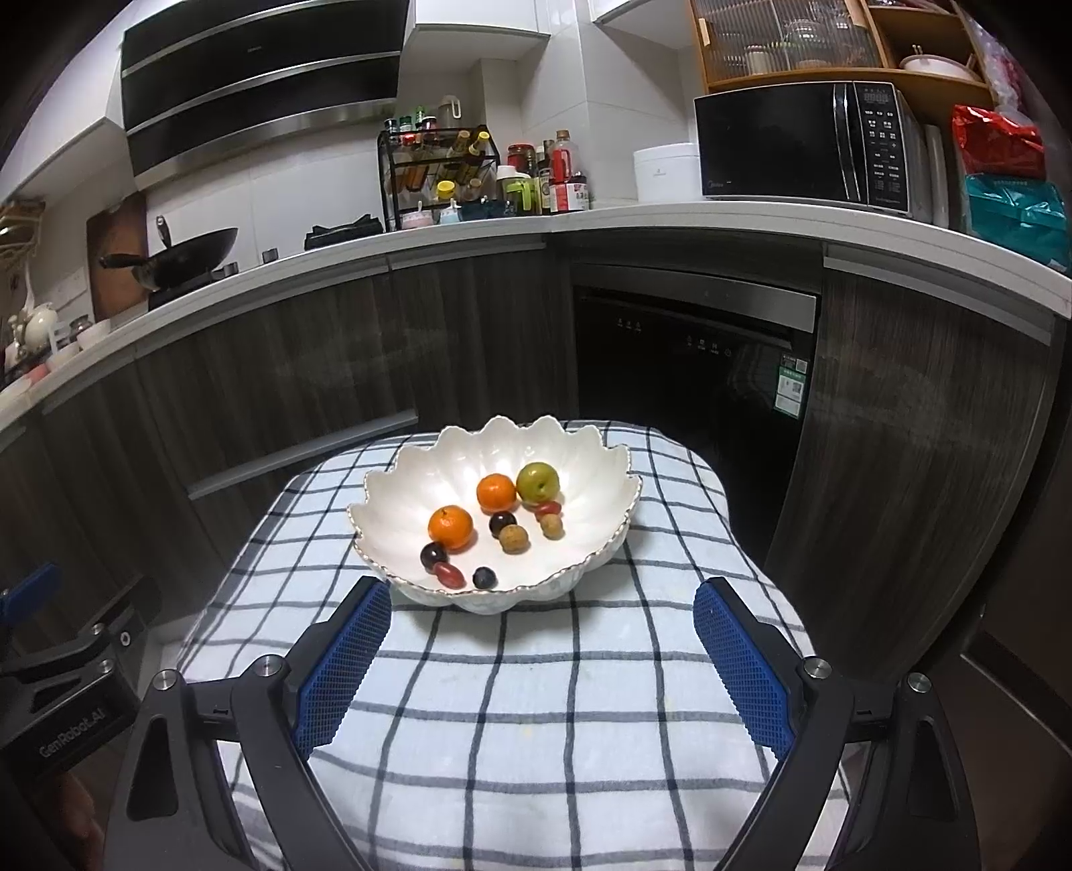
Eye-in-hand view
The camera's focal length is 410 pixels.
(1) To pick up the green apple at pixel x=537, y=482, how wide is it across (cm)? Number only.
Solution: 4.6
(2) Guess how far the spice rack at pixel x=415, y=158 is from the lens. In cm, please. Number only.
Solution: 90.5
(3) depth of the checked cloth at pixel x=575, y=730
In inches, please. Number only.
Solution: 9.2
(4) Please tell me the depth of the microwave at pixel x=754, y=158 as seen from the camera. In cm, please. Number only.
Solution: 52.6
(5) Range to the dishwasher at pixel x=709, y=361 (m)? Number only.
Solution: 0.617
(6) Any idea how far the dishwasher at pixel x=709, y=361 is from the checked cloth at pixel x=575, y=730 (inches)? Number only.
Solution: 22.5
